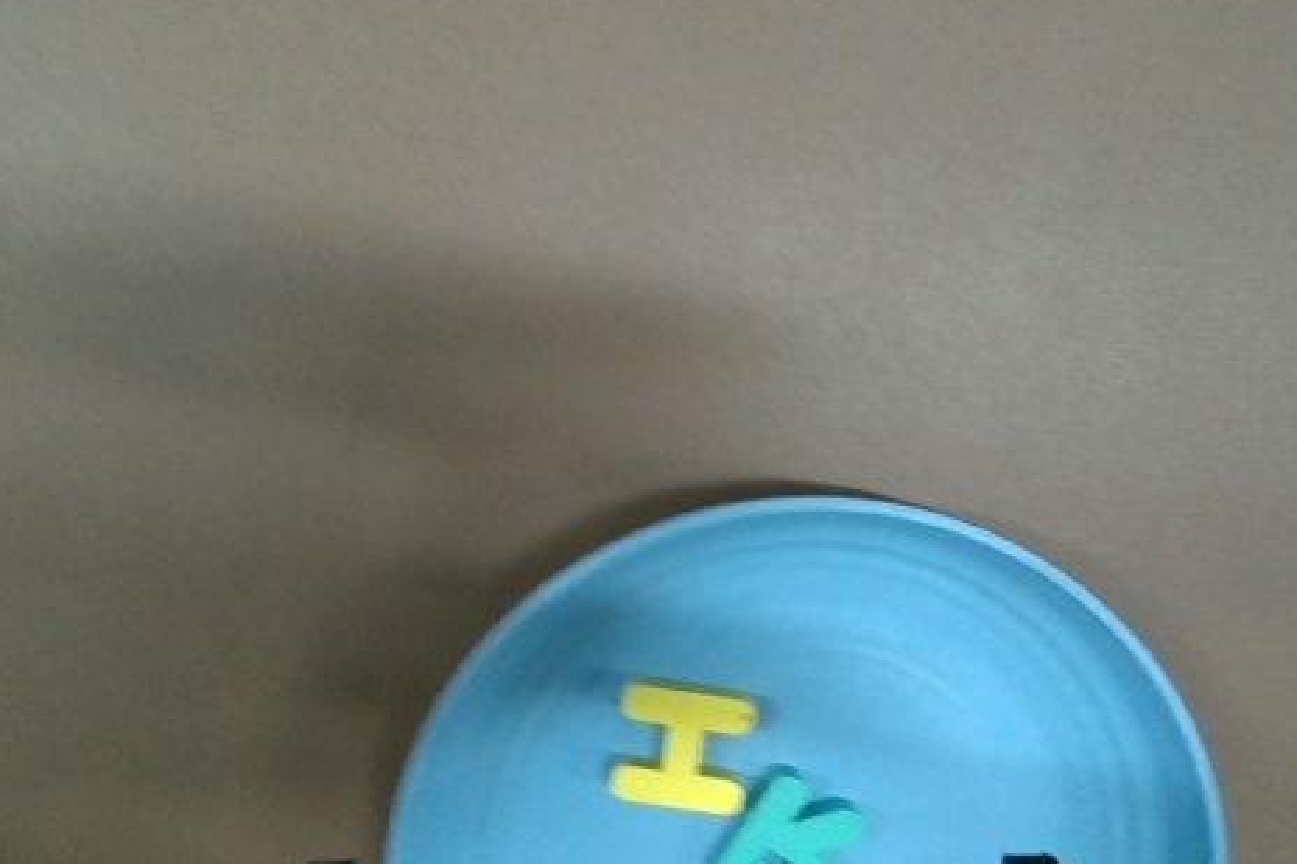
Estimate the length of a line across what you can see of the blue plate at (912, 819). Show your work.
Actual span ≈ 19.2 cm
Edge pixels: (392, 819), (1220, 819)
Span in the image = 1220 - 392 = 828 px
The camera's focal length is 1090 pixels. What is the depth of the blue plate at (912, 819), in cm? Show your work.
Distance = focal length · actual span / span in the image = 1090 · 19.2 / 828 = 25.3 cm
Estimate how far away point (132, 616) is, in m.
0.26
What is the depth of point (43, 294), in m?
0.25
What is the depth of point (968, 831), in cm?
27.1
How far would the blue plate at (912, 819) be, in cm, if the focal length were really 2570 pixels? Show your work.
Distance = focal length · actual span / span in the image = 2570 · 19.2 / 828 = 59.6 cm
